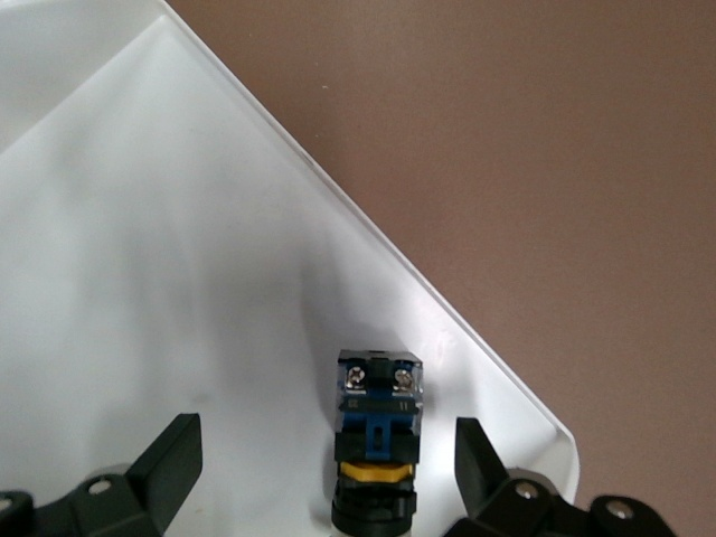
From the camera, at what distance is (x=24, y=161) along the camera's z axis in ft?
0.60

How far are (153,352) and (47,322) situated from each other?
4.7 centimetres

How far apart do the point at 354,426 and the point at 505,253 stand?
0.15 m

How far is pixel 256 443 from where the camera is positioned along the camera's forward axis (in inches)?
6.99

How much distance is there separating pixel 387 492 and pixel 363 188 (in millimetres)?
166

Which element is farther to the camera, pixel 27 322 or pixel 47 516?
pixel 27 322

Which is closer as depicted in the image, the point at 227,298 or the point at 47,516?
the point at 47,516

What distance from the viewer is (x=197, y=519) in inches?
6.91

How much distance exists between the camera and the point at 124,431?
0.18 meters

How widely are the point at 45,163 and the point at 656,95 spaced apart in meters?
0.32

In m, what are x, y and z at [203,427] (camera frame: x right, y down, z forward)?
(-0.065, 0.065, 0.178)

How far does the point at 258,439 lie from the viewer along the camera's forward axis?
0.583 ft

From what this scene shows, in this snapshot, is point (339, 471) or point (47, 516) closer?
point (47, 516)

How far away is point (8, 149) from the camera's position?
0.598 feet

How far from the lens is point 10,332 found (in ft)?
0.59

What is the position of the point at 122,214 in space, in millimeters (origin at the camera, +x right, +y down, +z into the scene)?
(-101, -24, 183)

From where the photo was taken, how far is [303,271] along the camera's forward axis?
0.18 meters

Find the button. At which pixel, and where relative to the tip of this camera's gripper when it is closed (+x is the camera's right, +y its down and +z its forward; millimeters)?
(378,442), offset (17, -2, -19)
